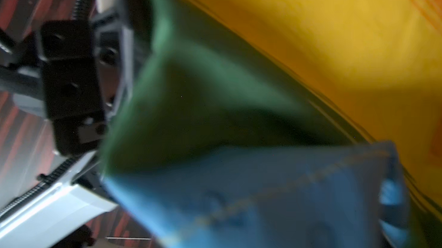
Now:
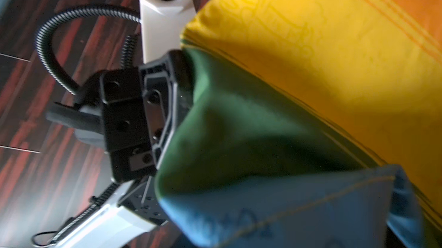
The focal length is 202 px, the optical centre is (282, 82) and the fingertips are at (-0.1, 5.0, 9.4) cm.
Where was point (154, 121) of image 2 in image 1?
[109, 86]
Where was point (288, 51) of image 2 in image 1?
[273, 5]
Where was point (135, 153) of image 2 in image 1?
[87, 123]
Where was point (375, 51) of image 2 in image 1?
[372, 13]
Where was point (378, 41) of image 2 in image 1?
[375, 1]
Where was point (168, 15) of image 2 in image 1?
out of view
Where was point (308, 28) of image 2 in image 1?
out of view
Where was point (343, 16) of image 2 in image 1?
out of view
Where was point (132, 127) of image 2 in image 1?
[81, 91]
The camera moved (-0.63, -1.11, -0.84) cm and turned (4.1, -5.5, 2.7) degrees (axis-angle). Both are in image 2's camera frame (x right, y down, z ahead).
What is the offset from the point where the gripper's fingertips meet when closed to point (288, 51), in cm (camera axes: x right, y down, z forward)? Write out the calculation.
Same point in image 1: (273, 5)
Lens distortion: small, but non-square pixels can throw off triangulation
Estimated depth ≈ 8.7 cm
Right of the camera = (x - centre x) · depth / focal length = (288 - 282) · 8.7 / 202 = 0.3 cm
Down from the camera = (y - centre y) · depth / focal length = (51 - 82) · 8.7 / 202 = -1.3 cm
Offset = (right, down, depth) - fingertips = (0.3, -1.3, 8.7) - (-0.1, 5.0, 9.4) = (0.4, -6.3, -0.7) cm
If I closed now, would that point be between the fingertips? no
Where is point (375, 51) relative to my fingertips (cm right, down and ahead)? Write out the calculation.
Same point in image 1: (372, 13)
Lens distortion: small
Corrected for the turn = (372, 13) rotated by (-4.1, 5.5, -2.7) degrees = (391, 21)
Shift in y = 21 - 51 = -30 px
Pixels from centre = 21 - 82 = -61 px
Depth = (focal length · move down - pixels from centre · move ahead) / shift = (202 · (-1.11) - (-61) · (-0.84)) / (-30) = (-224.22 - 51.24) / (-30) = -275.46 / (-30) = 9.2 cm
Right of the camera = (x - centre x) · depth / focal length = (375 - 282) · 9.2 / 202 = 4.2 cm
Down from the camera = (y - centre y) · depth / focal length = (51 - 82) · 9.2 / 202 = -1.4 cm
Offset = (right, down, depth) - fingertips = (4.2, -1.4, 9.2) - (-0.1, 5.0, 9.4) = (4.3, -6.4, -0.2) cm
If I closed now, would that point be between the fingertips? no
